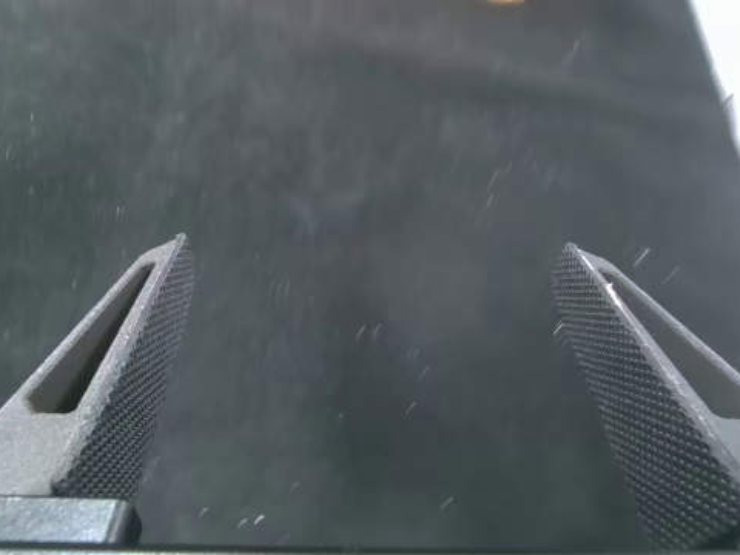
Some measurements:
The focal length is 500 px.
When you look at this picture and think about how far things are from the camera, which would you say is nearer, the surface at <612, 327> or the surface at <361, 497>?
The surface at <612, 327>, by the look of it.

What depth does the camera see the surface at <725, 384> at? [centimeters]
Its depth is about 8.9cm.

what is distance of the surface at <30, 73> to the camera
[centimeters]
Around 25.5cm.

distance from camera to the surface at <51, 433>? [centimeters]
The surface at <51, 433> sits about 7.2cm away.

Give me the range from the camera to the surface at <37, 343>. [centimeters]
Roughly 19.4cm.

